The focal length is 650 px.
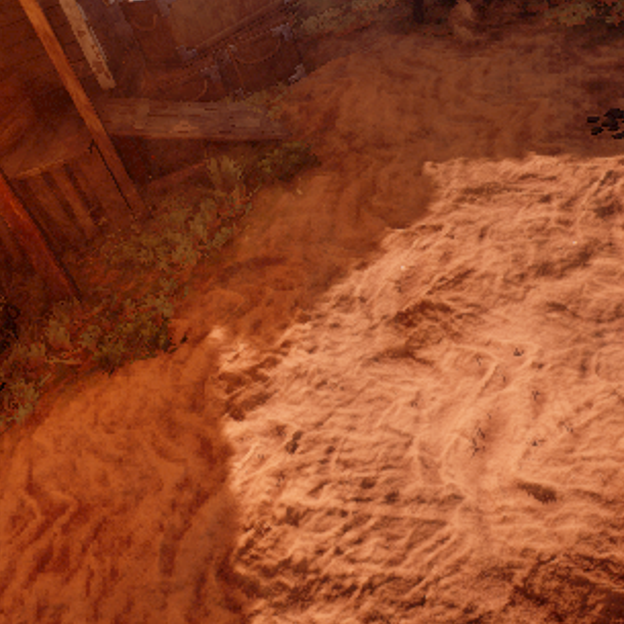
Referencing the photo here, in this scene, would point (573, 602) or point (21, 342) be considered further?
point (21, 342)

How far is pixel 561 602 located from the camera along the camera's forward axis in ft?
9.13

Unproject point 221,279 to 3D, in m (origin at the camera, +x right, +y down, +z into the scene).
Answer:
(-0.75, -0.29, 5.30)

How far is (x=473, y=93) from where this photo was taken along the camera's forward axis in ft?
21.1

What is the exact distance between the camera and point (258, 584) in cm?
322

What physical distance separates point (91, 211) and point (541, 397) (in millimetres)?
4699

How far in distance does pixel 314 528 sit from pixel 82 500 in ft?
4.90

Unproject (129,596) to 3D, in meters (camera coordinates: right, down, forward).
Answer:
(-0.91, 1.37, 3.40)

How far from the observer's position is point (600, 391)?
342cm

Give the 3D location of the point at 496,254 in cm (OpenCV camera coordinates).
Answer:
(121, -41, 444)

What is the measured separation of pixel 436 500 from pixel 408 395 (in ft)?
2.13

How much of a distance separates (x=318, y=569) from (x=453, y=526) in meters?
0.64

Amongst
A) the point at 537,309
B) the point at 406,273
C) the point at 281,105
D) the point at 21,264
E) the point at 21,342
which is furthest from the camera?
the point at 281,105

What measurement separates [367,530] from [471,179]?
310 cm

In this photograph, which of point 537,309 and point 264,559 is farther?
point 537,309

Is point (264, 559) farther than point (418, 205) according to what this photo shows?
No

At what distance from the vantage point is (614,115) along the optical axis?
5.28m

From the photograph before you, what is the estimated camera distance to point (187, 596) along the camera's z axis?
3295 mm

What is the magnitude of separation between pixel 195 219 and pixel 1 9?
11.5 ft

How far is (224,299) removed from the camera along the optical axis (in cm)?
506

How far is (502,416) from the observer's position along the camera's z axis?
352cm

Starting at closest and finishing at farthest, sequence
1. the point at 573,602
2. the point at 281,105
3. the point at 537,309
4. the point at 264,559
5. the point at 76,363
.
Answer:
the point at 573,602
the point at 264,559
the point at 537,309
the point at 76,363
the point at 281,105

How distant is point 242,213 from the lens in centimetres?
603
